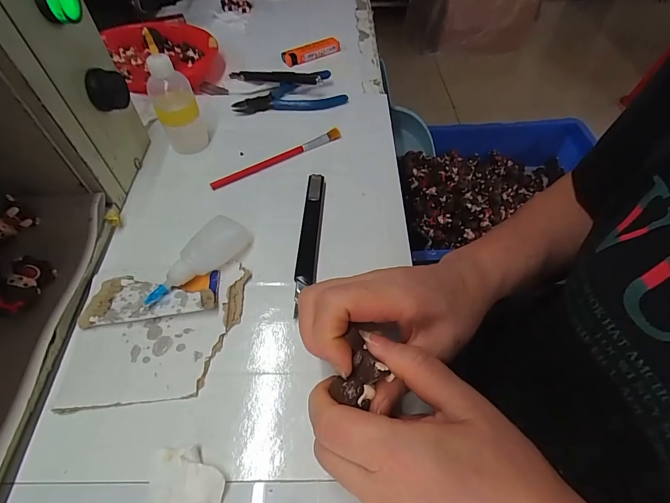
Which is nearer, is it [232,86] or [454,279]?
[454,279]

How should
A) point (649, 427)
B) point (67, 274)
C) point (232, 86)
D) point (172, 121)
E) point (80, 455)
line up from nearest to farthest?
point (649, 427) → point (80, 455) → point (67, 274) → point (172, 121) → point (232, 86)

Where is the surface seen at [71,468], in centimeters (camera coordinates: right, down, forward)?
(-15.6, 12.8, 21.6)

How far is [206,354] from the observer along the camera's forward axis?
253 millimetres

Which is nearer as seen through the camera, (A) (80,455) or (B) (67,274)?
(A) (80,455)

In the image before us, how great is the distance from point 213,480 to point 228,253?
0.157m

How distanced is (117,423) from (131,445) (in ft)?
0.058

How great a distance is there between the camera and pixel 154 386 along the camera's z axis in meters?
0.242

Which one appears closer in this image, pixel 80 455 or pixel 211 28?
pixel 80 455

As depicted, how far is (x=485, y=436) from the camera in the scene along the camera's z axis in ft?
0.544

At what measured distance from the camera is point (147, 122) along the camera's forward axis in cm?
40.6

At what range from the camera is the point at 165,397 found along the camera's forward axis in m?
0.238

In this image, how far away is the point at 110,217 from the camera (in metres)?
0.312

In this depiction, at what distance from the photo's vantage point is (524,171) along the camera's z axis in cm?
94.8

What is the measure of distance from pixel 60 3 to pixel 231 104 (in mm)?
189

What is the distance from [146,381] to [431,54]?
2.013 metres

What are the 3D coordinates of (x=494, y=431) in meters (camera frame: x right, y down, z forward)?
(0.075, 0.085, 0.170)

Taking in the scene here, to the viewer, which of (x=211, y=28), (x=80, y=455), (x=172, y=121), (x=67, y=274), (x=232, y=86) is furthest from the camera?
(x=211, y=28)

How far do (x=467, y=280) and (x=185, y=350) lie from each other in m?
0.195

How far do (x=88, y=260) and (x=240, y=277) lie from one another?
0.119m

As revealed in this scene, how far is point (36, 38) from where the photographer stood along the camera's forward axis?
24.6 cm

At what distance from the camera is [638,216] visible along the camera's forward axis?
0.203 m

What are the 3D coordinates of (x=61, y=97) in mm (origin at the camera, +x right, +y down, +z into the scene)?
(-193, -108, 266)
